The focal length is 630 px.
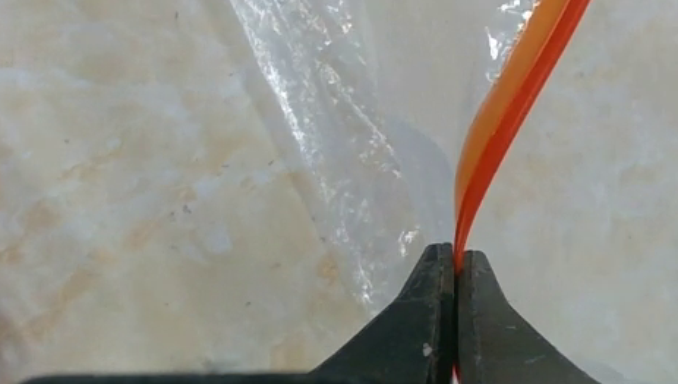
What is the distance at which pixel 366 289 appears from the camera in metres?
0.329

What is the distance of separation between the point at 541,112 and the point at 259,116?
16.8 centimetres

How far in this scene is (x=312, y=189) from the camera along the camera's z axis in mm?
336

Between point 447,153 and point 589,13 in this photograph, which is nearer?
point 447,153

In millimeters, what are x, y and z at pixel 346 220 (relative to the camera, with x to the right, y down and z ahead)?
(5, 15, 335)

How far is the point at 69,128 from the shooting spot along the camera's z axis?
0.320 m

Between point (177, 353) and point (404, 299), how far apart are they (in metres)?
0.221

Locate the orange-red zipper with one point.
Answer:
[541,53]

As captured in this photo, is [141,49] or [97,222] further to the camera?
[141,49]

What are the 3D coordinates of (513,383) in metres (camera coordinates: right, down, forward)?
(0.020, 0.022, 0.071)

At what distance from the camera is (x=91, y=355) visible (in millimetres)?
299

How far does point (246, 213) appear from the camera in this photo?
327 millimetres

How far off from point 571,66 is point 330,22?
0.156m

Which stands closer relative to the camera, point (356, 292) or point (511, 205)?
point (356, 292)

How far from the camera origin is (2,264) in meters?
0.302

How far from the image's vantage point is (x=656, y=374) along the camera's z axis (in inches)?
13.76

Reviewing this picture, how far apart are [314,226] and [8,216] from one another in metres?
0.134

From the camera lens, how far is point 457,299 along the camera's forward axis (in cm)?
11.0
